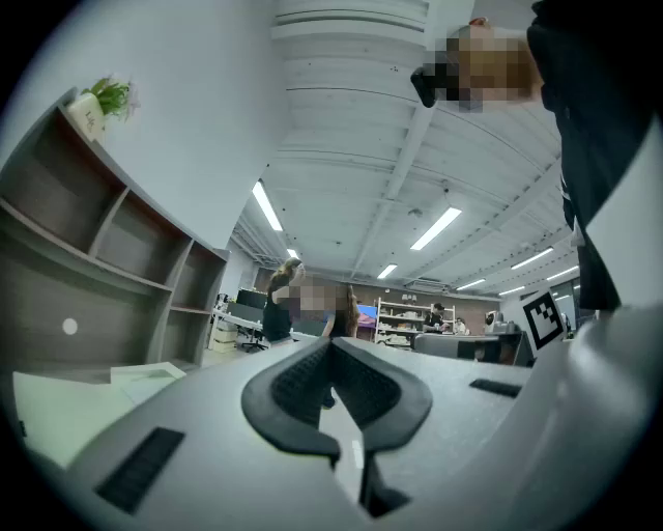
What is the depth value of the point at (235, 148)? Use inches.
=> Roughly 28.7in from the viewpoint.
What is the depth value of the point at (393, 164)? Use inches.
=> Roughly 65.3in from the viewpoint.
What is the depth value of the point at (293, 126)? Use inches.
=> Roughly 53.9in from the viewpoint.
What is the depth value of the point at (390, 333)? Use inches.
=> Roughly 162.3in from the viewpoint.
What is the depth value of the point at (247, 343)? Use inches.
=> Roughly 119.4in from the viewpoint.
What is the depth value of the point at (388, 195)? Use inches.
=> Roughly 76.3in from the viewpoint.
